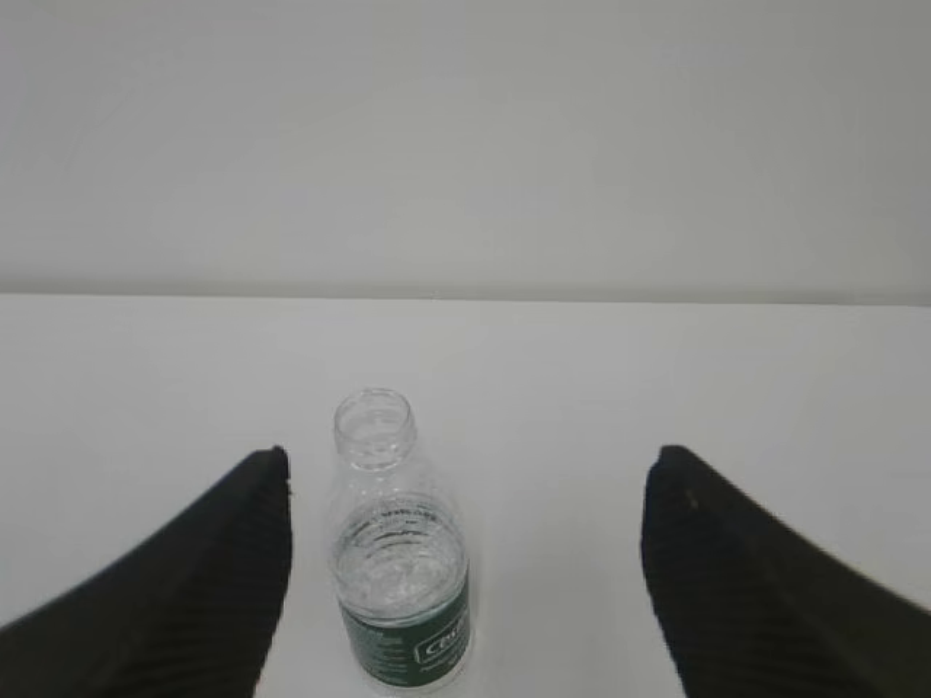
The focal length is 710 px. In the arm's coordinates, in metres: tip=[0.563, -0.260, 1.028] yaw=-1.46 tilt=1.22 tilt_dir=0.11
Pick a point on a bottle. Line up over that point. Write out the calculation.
Bottle: at (394, 547)
Going straight down, the gripper lands: below the image
Error right in the image ~ -0.025 m
Error up in the image ~ 0.075 m
Image right, in the arm's axes = (cos(yaw), sin(yaw)) = (cos(-1.46), sin(-1.46)) = (0.111, -0.994)
Image up, in the arm's axes = (-sin(yaw), cos(yaw)) = (0.994, 0.111)
Move = error right * image right + error up * image up = -0.025 * (0.111, -0.994) + 0.075 * (0.994, 0.111) = (0.072, 0.033) m
Goal = tip + move = (0.563, -0.260) + (0.072, 0.033) = (0.635, -0.227) m
Distance to move = sqrt(0.072**2 + 0.033**2) = 0.079 m
Lined up to begin with (within 0.02 m)? 0.079 >= 0.02, so no
